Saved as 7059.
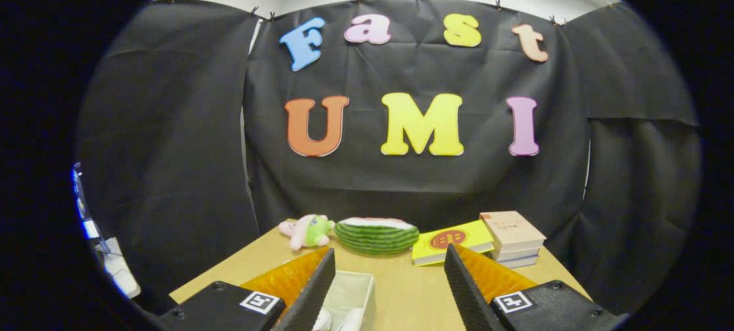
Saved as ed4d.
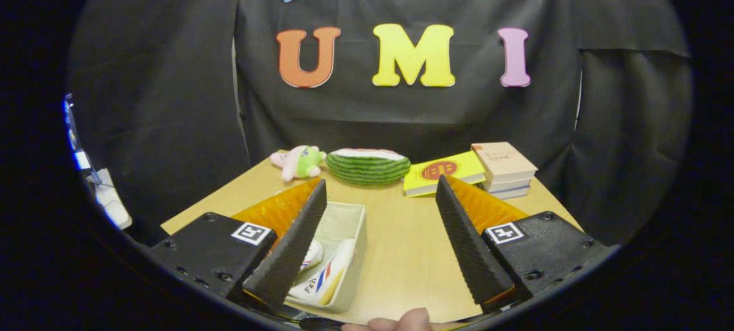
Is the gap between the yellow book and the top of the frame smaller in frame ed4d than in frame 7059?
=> yes
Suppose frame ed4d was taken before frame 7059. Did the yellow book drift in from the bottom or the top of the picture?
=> the top
